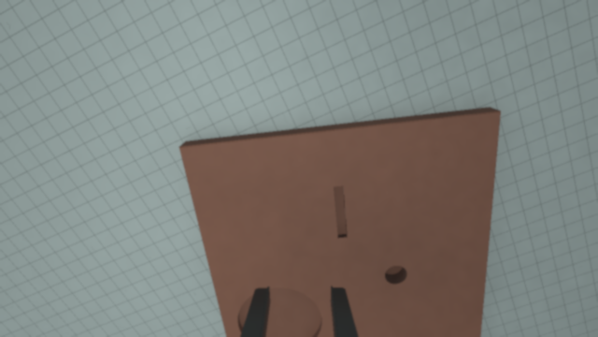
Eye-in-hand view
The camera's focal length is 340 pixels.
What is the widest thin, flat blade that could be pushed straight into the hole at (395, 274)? 1.1 centimetres
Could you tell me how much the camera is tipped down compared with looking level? 70°
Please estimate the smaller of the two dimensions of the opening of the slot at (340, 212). 0.5 centimetres
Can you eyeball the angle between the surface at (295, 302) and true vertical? 90°
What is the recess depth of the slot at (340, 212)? 0.3 centimetres
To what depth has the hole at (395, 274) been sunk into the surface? 0.8 centimetres
